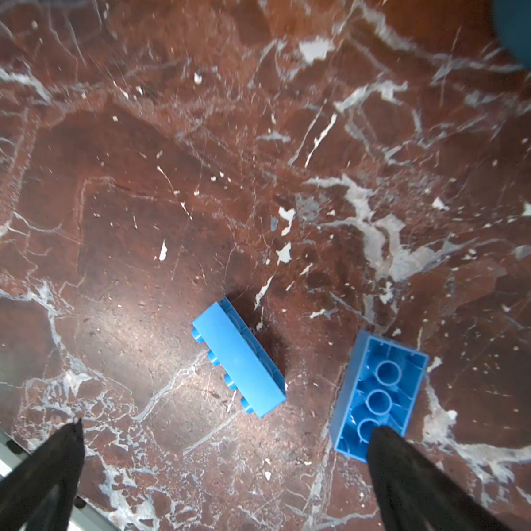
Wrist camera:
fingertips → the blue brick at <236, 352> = 76 millimeters
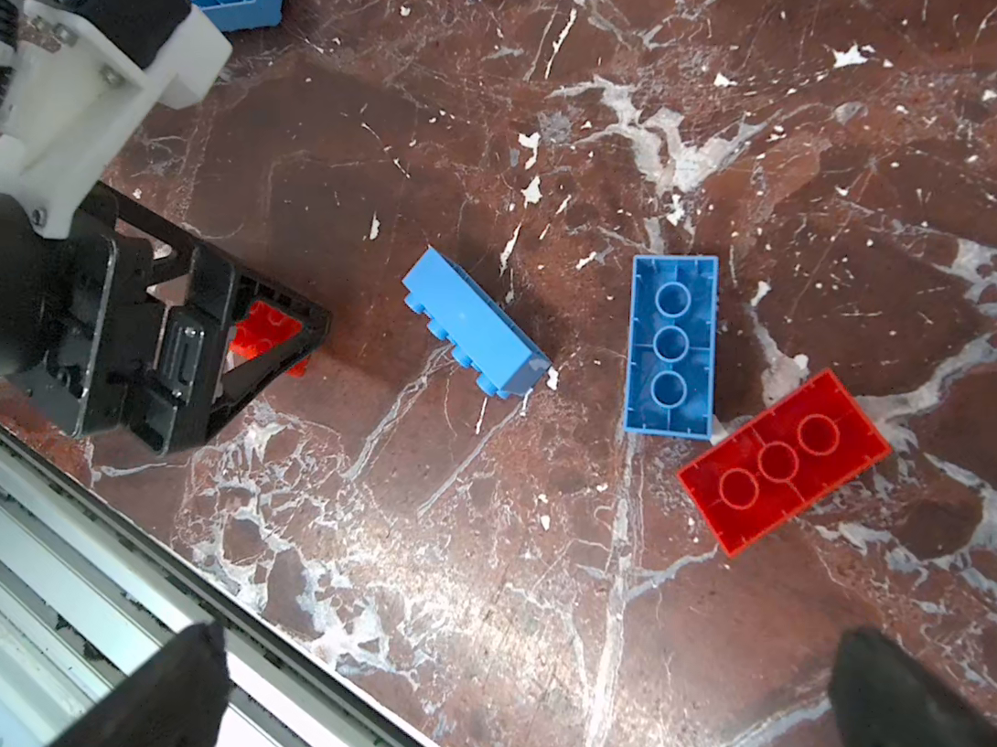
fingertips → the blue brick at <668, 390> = 155 millimeters
